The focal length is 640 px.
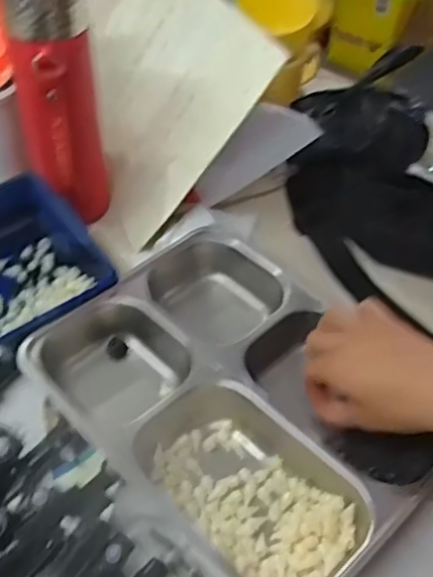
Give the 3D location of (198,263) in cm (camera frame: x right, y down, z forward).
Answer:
(-1.7, -2.0, 55.6)

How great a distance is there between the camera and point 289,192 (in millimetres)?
652

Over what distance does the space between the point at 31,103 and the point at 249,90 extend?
6.95 inches

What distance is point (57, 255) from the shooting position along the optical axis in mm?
558

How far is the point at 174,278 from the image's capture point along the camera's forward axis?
54.5cm

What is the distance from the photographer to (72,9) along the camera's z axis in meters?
0.48

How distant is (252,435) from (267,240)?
20.7cm

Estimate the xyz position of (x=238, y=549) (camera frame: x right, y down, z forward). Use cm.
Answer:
(1.4, 16.9, 39.9)

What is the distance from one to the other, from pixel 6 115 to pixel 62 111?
0.230ft

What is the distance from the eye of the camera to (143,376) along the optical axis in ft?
1.63

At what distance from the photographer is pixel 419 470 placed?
43.5 cm

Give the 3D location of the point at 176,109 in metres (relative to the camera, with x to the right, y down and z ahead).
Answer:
(-0.039, -0.162, 0.601)

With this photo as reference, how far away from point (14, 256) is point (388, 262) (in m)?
0.33

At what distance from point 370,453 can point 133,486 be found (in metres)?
0.17

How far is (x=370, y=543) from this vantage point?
383 millimetres

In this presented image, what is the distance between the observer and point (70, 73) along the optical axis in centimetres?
50.9

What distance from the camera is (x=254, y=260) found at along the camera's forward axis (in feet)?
1.77

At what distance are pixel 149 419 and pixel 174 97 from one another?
12.49 inches
